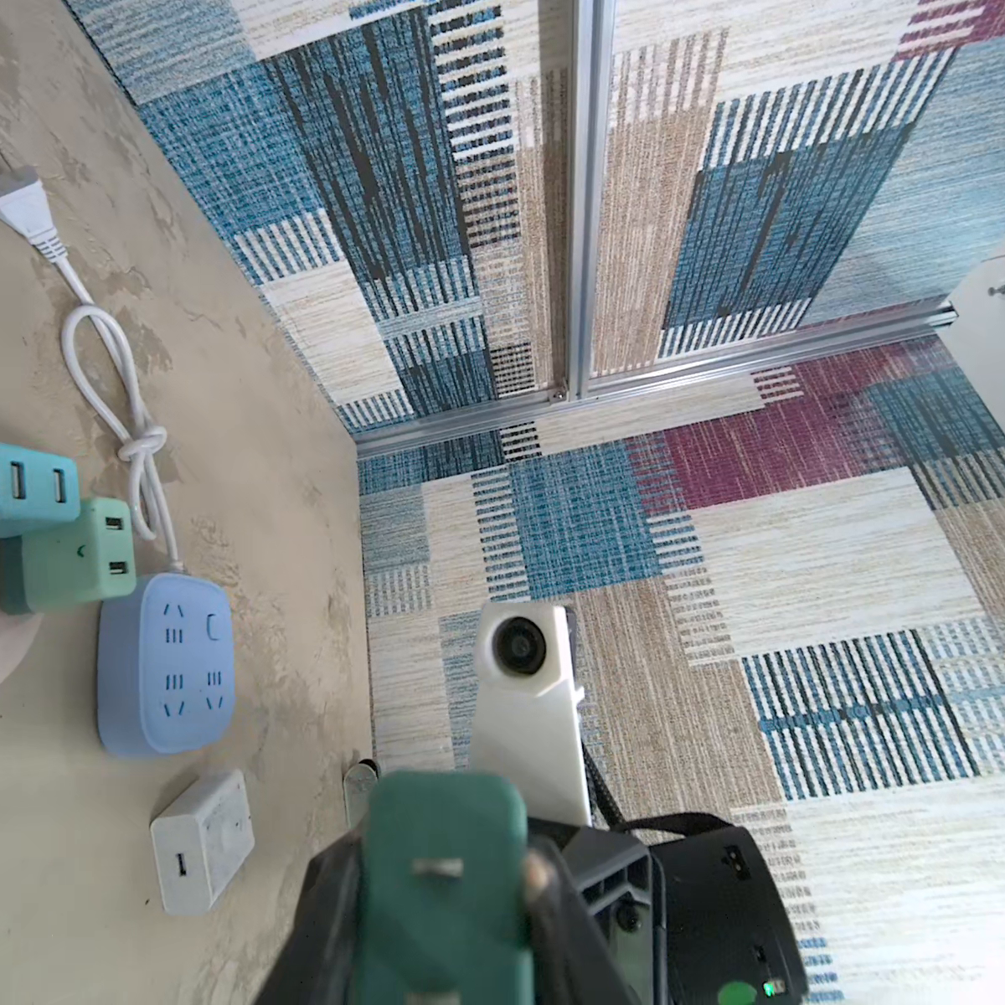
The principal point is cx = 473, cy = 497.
How many meters is the green charger from the camera along each axis? The axes are x forward, y right, z down; give signed x, y, z. -> (0.230, -0.155, 0.028)
What are the coordinates, in meters, of the white two-pin plug in a camera-centered frame with axes x forward, y right, z down? -> (0.296, -0.223, -0.139)
Please state where the small white adapter is relative to the camera as three numbers (x, y, z) in meters, using axes x forward, y right, z down. -> (0.329, -0.142, 0.194)
Relative to the camera, what is the 3D location of the blue power strip? Give three values in meters along the axes x forward, y right, z down. -> (0.326, -0.161, 0.098)
